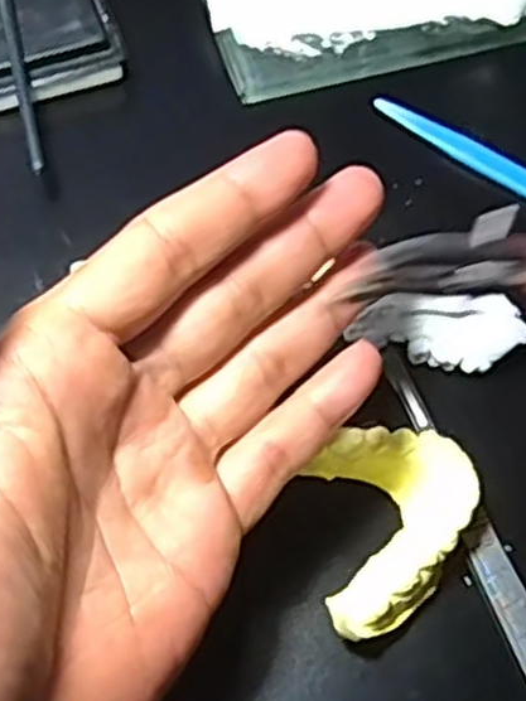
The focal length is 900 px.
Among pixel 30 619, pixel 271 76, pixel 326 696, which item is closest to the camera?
pixel 30 619

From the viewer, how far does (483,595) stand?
0.276m

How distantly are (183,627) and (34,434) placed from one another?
0.059m

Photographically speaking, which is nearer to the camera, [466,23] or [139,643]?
[139,643]

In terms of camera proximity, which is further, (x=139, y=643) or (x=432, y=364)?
(x=432, y=364)

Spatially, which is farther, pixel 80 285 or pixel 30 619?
pixel 80 285

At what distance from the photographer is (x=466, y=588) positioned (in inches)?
10.93

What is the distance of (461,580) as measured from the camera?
0.912ft

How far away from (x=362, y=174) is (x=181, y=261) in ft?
0.196

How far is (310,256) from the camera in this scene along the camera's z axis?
22.8 centimetres

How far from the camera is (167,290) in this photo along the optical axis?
20.2 centimetres

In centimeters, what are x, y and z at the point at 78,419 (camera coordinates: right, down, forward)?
(-3.9, 1.5, 18.6)

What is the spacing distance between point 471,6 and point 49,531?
0.281 meters

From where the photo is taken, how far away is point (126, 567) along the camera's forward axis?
7.65 inches

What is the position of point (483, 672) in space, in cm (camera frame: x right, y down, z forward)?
(6.5, 9.6, 26.7)

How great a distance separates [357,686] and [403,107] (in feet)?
0.697

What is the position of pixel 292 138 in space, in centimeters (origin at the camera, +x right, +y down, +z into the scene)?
(0.6, -5.0, 21.9)

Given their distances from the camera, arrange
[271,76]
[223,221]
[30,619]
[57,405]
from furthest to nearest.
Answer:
[271,76] → [223,221] → [57,405] → [30,619]

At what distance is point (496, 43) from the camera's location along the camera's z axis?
1.220ft

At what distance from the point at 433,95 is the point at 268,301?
175 mm

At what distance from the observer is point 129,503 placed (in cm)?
20.0

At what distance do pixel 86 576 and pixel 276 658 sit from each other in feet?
0.325

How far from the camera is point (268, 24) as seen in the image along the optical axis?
1.167ft
